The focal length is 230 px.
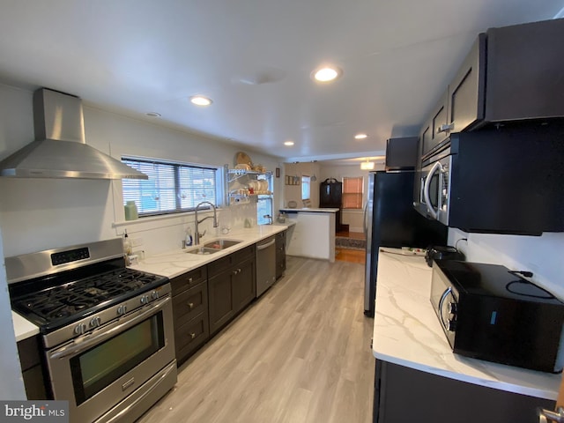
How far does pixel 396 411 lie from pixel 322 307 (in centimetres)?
201

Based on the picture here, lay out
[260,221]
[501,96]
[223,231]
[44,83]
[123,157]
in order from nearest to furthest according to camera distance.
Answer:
[501,96]
[44,83]
[123,157]
[223,231]
[260,221]

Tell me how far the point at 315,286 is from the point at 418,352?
270cm

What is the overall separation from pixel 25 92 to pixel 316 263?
4360 millimetres

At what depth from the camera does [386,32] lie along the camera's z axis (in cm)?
97

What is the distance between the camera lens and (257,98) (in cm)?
169

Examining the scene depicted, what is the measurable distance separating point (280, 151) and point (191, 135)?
5.44 feet

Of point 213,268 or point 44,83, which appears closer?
point 44,83

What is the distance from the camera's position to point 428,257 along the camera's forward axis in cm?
201

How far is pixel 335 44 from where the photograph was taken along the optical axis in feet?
3.46

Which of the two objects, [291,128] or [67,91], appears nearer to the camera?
[67,91]

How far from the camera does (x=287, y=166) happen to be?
5453mm

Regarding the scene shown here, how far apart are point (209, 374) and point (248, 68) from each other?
229 cm

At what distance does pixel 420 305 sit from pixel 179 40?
1.88 metres

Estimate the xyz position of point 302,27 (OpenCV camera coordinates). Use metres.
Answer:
(0.09, -0.76, 0.95)

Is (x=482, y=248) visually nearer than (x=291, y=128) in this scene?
Yes

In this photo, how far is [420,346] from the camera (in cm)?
101

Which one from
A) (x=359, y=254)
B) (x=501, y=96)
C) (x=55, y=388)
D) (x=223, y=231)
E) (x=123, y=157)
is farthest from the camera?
(x=359, y=254)

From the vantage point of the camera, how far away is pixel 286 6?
2.73 feet

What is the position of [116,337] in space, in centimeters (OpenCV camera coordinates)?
(-102, 78, 142)

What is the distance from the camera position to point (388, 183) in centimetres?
254

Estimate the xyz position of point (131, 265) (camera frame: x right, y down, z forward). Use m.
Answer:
(-1.33, 0.48, 2.04)

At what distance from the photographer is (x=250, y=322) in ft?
8.75
